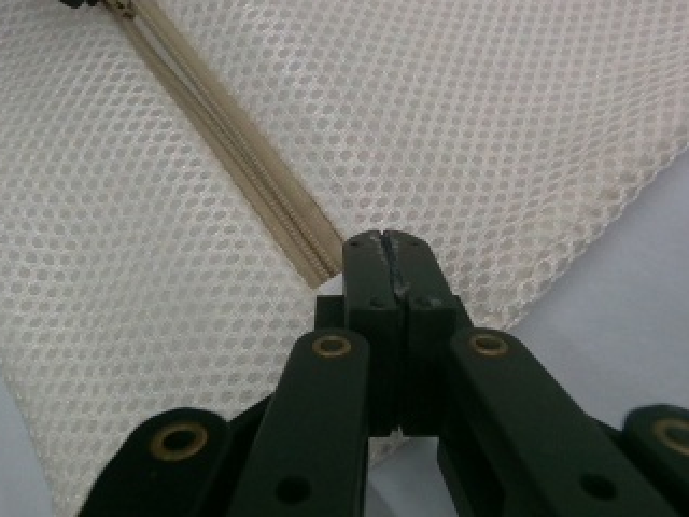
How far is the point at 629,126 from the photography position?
123 mm

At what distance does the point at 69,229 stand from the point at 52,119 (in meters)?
0.054

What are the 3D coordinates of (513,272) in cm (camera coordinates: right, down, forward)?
(3.4, 0.3, 9.3)

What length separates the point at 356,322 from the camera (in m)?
0.075

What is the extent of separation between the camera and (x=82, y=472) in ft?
0.279

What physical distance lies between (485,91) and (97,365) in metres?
0.117

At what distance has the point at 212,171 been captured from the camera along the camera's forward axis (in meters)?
0.112

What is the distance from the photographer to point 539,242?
9.5 centimetres

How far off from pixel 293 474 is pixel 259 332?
0.046 metres

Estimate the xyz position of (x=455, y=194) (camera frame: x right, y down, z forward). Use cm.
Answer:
(2.5, -1.4, 10.4)

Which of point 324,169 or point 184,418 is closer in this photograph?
point 184,418

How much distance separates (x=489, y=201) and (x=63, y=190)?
0.100 meters

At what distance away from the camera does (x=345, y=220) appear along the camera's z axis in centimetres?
10.4

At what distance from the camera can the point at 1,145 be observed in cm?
14.0

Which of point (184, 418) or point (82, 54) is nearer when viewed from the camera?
point (184, 418)

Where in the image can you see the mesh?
[545,106]

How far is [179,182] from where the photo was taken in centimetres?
10.9

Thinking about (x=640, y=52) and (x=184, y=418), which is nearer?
(x=184, y=418)
